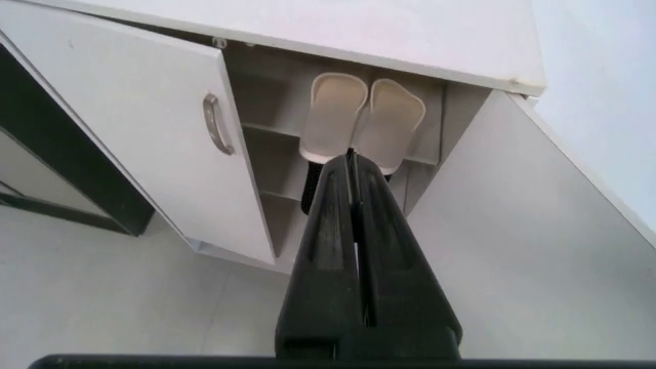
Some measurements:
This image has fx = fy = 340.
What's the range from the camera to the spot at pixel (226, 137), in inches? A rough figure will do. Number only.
18

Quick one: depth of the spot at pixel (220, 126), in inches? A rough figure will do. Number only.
17

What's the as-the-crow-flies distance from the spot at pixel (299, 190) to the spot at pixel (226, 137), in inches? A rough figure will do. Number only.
11

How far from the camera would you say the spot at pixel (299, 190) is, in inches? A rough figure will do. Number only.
27

